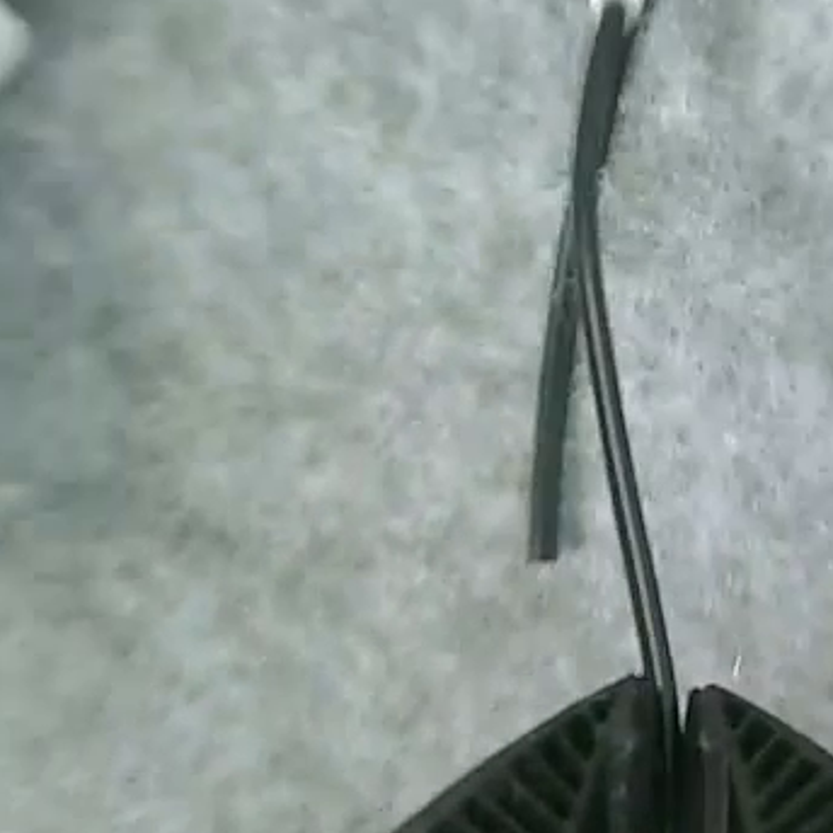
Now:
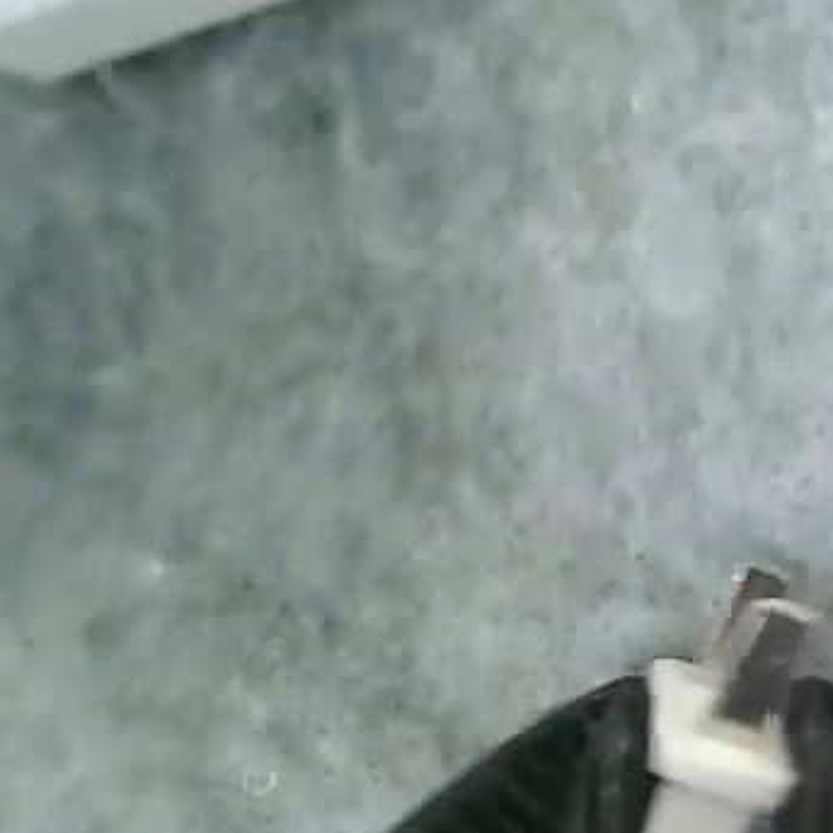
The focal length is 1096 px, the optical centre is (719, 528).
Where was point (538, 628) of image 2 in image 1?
[248, 454]
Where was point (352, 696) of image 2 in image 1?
[156, 532]
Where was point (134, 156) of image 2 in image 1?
out of view
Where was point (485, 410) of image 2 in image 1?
[162, 332]
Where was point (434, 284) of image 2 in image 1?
[103, 269]
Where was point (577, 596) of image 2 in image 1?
[263, 427]
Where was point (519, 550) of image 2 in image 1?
[217, 410]
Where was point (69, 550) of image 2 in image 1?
out of view
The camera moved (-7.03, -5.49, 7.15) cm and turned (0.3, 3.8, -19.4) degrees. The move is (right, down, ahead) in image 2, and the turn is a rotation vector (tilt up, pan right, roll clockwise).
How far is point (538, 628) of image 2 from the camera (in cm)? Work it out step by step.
Match in image 1: (248, 454)
Lens distortion: small
With the camera's turn undone = (248, 454) rotated by (-0.3, -3.8, 19.4) degrees = (214, 288)
Shift in y = 288 - 628 = -340 px
Pixels from centre = 288 - 528 = -240 px
Depth = (focal length × move down - pixels from centre × move ahead) / shift = (1096 × (-5.49) - (-240) × 7.15) / (-340) = (-6017.04 - (-1716)) / (-340) = -4301.04 / (-340) = 12.7 cm
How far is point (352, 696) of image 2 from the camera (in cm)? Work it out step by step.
Match in image 1: (156, 532)
Lens distortion: small
With the camera's turn undone = (156, 532) rotated by (-0.3, -3.8, 19.4) degrees = (94, 331)
Shift in y = 331 - 696 = -365 px
Pixels from centre = 331 - 528 = -197 px
Depth = (focal length × move down - pixels from centre × move ahead) / shift = (1096 × (-5.49) - (-197) × 7.15) / (-365) = (-6017.04 - (-1408.55)) / (-365) = -4608.49 / (-365) = 12.6 cm
